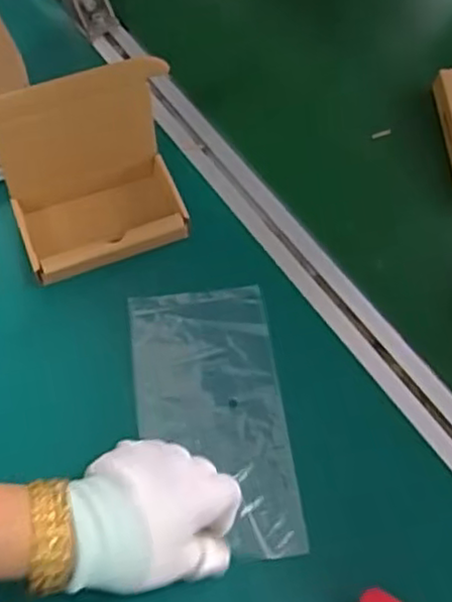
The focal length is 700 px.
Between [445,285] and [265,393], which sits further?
[445,285]

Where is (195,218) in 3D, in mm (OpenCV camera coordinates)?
(-28, -75, 624)

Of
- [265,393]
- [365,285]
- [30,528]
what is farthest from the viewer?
[365,285]

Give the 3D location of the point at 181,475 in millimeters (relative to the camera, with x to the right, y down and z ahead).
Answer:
(-28, 107, 445)

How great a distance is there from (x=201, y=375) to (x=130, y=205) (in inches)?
6.44

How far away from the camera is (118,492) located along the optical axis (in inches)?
16.78

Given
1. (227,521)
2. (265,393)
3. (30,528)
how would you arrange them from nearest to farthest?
(30,528) < (227,521) < (265,393)

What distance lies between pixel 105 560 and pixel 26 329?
0.726ft

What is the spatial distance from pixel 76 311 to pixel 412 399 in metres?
0.277

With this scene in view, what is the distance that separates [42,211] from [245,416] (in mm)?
254

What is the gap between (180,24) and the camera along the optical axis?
3.357ft

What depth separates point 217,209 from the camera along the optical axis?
24.84 inches

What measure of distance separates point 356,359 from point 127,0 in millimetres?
726

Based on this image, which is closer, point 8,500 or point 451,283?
point 8,500

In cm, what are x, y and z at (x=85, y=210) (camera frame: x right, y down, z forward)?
(-12.4, -8.0, 60.7)

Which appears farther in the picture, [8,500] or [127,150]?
[127,150]

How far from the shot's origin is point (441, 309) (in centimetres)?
61.1

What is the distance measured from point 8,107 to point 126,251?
15.1 cm

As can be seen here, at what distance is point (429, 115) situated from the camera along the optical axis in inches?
27.54

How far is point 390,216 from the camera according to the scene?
2.101ft

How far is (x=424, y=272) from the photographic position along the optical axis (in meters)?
0.617

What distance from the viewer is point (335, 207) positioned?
2.100 ft

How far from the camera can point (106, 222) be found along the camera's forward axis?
1.924 ft
